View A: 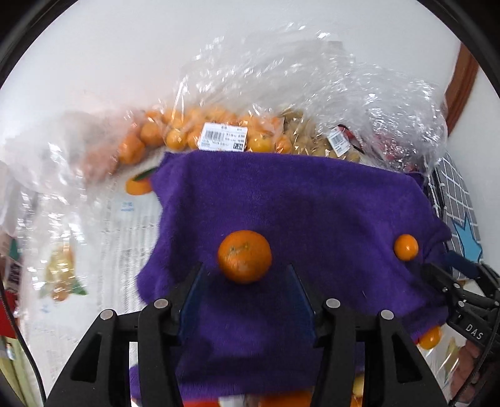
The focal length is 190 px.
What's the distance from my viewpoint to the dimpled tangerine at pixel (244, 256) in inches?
5.4

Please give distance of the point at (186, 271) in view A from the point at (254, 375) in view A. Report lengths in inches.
3.9

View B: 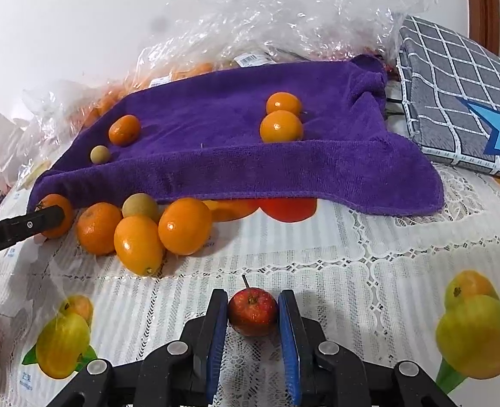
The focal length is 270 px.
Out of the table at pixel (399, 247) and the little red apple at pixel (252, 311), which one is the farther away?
table

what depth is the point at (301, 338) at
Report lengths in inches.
3.0

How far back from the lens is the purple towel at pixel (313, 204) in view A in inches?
8.1

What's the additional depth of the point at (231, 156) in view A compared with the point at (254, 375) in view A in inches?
3.1

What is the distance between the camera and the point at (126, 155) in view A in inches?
7.9

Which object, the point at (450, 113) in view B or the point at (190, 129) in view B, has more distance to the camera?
point at (190, 129) in view B

